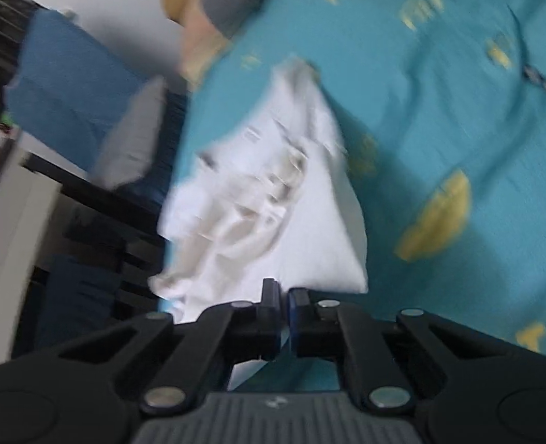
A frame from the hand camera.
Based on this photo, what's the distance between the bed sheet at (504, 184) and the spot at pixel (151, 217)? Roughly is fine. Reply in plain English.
Roughly 979 millimeters.
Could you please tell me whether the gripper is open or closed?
It looks closed or nearly closed.
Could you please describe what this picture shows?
A black gripper is at a crumpled piece of white cloth lying on a teal surface with yellow and pale patches, with a blurry room in the background.
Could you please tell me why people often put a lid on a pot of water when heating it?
A lid keeps heat in, so the water boils sooner.
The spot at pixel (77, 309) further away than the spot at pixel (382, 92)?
yep
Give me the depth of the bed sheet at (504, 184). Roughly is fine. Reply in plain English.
220 millimeters, roughly.
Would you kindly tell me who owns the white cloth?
The photo can't tell me that.
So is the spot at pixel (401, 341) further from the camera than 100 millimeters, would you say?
nope
